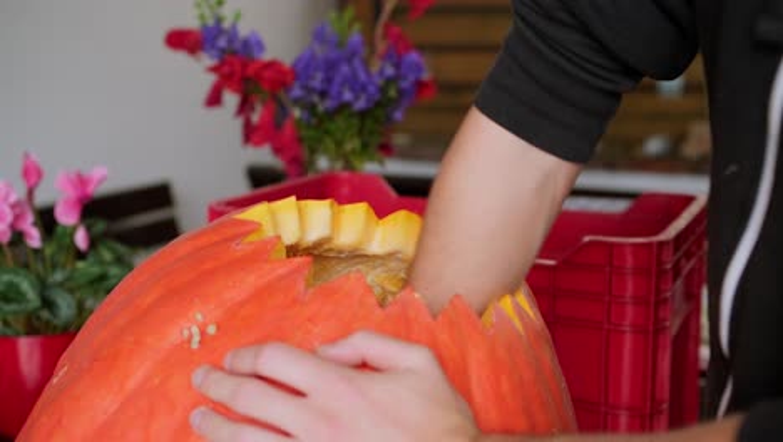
How much distance separates the camera from the red plastic crate? (Unit: meters)
That's 1.40 metres.
which is deeper pixel 469,357 or pixel 598,310
Pixel 598,310 is further.
Pixel 618,282 closer than 0.58 metres to the lens?
no
In this picture, how far from the camera is pixel 728,99? (Unit: meters)
About 1.11 metres.
Judging from the image, how far is pixel 618,282 from pixel 469,357? (Unit: meters)
The distance is about 0.27 metres.
Distance between pixel 728,99 and the red plastic crate at 594,297 please
(Unit: meters)
0.33 metres
